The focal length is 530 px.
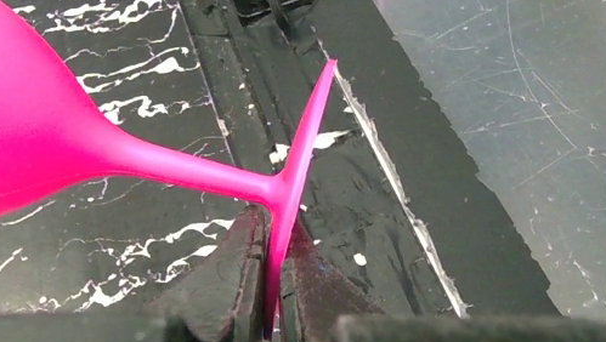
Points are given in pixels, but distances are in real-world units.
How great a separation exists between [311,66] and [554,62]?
0.576 feet

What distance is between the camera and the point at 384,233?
0.333 metres

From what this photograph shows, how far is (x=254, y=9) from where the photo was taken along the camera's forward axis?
0.433m

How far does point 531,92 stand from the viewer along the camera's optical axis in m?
0.372

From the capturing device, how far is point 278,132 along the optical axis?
14.99 inches

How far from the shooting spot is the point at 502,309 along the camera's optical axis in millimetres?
302

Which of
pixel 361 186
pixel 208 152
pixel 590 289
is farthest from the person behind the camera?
pixel 208 152

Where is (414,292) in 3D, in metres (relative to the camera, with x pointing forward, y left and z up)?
(0.313, -0.065, -0.072)

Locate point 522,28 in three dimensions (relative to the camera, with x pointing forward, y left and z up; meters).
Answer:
(0.400, -0.165, 0.108)

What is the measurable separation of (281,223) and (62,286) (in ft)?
0.877

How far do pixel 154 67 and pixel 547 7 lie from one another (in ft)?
1.018

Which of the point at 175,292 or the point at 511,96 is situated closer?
the point at 175,292

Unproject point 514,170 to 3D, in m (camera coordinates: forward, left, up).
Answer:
(0.344, -0.136, 0.001)

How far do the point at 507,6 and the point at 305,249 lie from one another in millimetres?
369

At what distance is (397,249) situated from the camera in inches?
12.86

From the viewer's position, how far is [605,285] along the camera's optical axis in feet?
0.999

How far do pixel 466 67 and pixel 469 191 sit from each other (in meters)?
0.101

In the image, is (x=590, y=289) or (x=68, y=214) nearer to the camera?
(x=590, y=289)

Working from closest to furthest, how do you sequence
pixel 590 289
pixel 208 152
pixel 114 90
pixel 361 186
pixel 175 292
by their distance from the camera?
pixel 175 292 → pixel 590 289 → pixel 361 186 → pixel 208 152 → pixel 114 90

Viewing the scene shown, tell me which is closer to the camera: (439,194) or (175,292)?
(175,292)

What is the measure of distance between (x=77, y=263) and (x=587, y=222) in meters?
0.323

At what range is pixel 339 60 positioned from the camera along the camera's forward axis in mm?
401

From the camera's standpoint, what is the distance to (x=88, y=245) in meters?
0.347
